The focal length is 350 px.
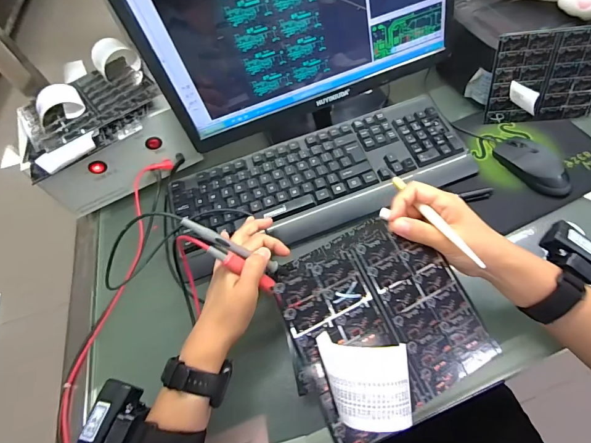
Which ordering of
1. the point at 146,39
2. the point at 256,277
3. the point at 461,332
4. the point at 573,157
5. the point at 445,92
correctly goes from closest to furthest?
1. the point at 461,332
2. the point at 256,277
3. the point at 146,39
4. the point at 573,157
5. the point at 445,92

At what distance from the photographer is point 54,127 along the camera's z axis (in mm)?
501

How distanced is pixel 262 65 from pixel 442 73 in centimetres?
35.2

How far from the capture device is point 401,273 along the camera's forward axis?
33.2cm

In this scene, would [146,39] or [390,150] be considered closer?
[146,39]

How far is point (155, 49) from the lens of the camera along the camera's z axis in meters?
0.425

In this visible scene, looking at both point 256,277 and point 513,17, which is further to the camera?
point 513,17

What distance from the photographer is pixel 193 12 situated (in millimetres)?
854

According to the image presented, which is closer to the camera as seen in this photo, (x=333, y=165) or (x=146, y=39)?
(x=146, y=39)

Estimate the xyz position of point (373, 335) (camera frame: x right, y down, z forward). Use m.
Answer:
(0.070, 0.098, 0.310)

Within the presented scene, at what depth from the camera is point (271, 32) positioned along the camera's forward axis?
17.55 inches

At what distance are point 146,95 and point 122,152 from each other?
90 millimetres

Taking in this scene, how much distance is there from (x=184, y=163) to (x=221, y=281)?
274 mm

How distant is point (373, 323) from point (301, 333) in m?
0.064

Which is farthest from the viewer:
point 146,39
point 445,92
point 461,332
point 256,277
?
point 445,92

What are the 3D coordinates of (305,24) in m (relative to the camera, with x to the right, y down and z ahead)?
(0.015, -0.262, 0.449)

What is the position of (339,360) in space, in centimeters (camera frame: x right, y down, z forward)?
(3.7, 11.0, 29.1)

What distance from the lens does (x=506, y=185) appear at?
0.477 meters

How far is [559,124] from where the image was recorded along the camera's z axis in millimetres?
505

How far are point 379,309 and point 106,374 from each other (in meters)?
0.336

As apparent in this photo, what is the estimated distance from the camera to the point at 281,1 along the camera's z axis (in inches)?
16.64

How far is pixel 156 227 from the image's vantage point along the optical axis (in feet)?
1.769

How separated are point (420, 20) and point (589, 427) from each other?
69.0cm
